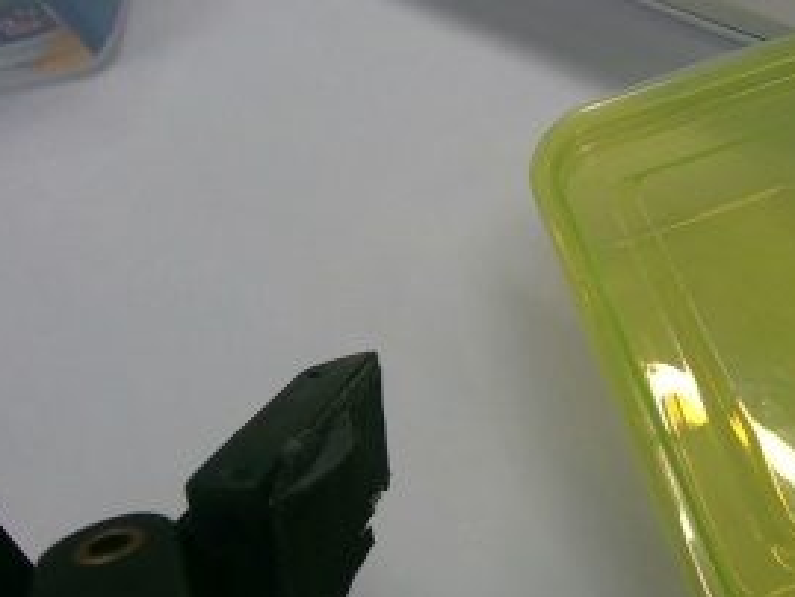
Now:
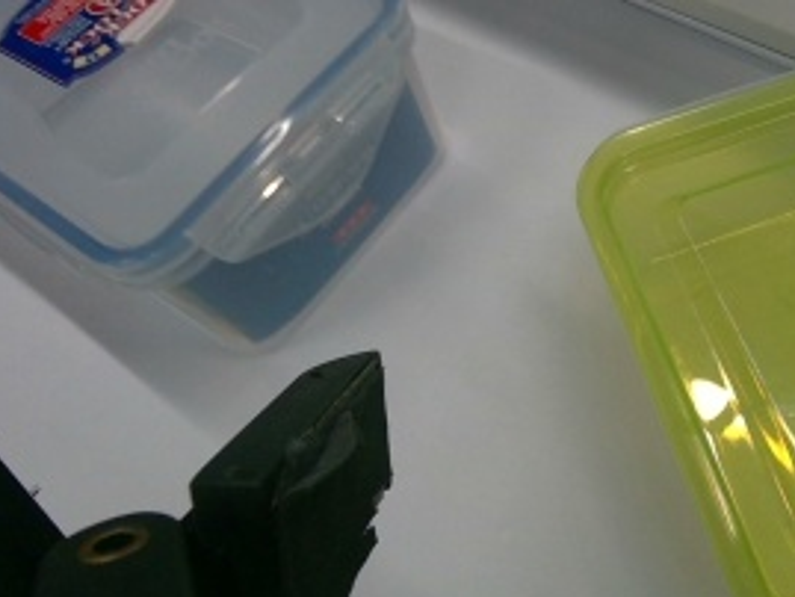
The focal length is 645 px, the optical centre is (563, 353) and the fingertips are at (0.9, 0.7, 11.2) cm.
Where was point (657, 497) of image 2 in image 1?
[615, 486]
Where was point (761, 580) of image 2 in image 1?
[719, 571]
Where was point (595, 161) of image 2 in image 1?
[549, 139]
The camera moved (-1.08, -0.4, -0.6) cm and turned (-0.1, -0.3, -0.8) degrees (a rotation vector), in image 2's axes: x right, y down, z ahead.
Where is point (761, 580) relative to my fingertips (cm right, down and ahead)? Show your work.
Same point in image 1: (719, 571)
Lens distortion: small
Without the rotation = (719, 571) rotated by (0.1, 0.3, 0.8) degrees = (719, 572)
Parallax in x = 719 - 761 = -42 px
Pixels from centre = 719 - 563 = 156 px
Depth = (focal length * move right - pixels from centre * move ahead) / parallax = (645 * (-1.08) - 156 * (-0.6)) / (-42) = (-696.6 - (-93.6)) / (-42) = -603 / (-42) = 14.4 cm
Right of the camera = (x - centre x) * depth / focal length = (761 - 563) * 14.4 / 645 = 4.4 cm
Down from the camera = (y - centre y) * depth / focal length = (580 - 353) * 14.4 / 645 = 5.1 cm
From the fingertips = (right, down, depth) - fingertips = (4.4, 5.1, 14.4) - (0.9, 0.7, 11.2) = (3.5, 4.4, 3.2) cm
Would the fingertips close on that exact spot? no
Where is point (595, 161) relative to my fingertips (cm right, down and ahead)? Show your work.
Same point in image 1: (549, 139)
Lens distortion: small
Without the rotation = (549, 139) rotated by (0.1, 0.3, 0.8) degrees = (555, 138)
Parallax in x = 555 - 595 = -40 px
Pixels from centre = 555 - 563 = -8 px
Depth = (focal length * move right - pixels from centre * move ahead) / parallax = (645 * (-1.08) - (-8) * (-0.6)) / (-40) = (-696.6 - 4.8) / (-40) = -701.4 / (-40) = 17.5 cm
Right of the camera = (x - centre x) * depth / focal length = (595 - 563) * 17.5 / 645 = 0.9 cm
Down from the camera = (y - centre y) * depth / focal length = (161 - 353) * 17.5 / 645 = -5.2 cm
From the fingertips = (right, down, depth) - fingertips = (0.9, -5.2, 17.5) - (0.9, 0.7, 11.2) = (0.0, -5.9, 6.3) cm
Would the fingertips close on that exact spot? no
